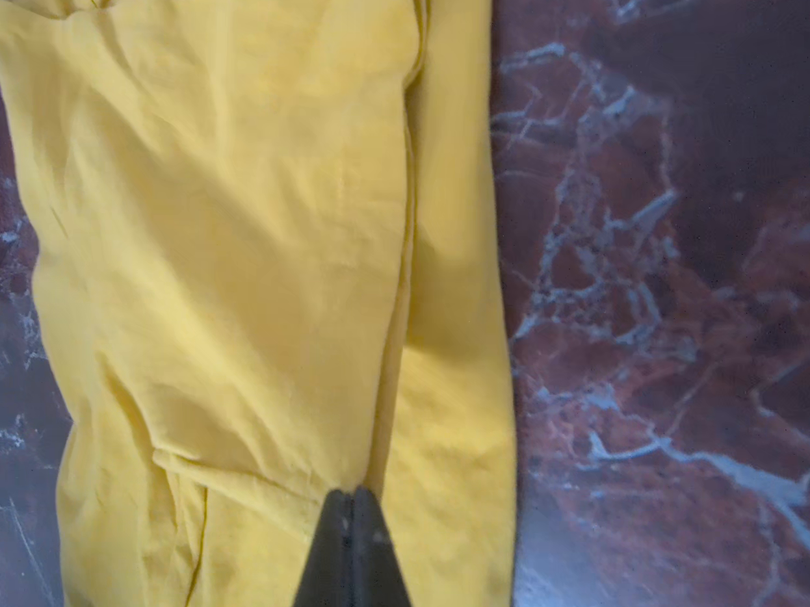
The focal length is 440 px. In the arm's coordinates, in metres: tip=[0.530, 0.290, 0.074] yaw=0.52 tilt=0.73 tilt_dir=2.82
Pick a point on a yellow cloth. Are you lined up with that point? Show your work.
Yellow cloth: pixel (242, 59)
Spot straight below the gripper: (427, 434)
Offset right in the image ≈ -0.073 m
Offset up in the image ≈ 0.130 m
Image right, in the arm's axes = (cos(yaw), sin(yaw)) = (cos(0.52), sin(0.52)) = (0.868, 0.497)
Image up, in the arm's axes = (-sin(yaw), cos(yaw)) = (-0.497, 0.868)
Move = offset right × image right + offset up × image up = -0.073 × (0.868, 0.497) + 0.130 × (-0.497, 0.868) = (-0.128, 0.077) m
New position = tip + move = (0.530, 0.290) + (-0.128, 0.077) = (0.402, 0.367) m
Length of the move = √((-0.128)² + 0.077²) = 0.149 m
Lined up (within 0.02 m)? 0.149 ≥ 0.02, so no
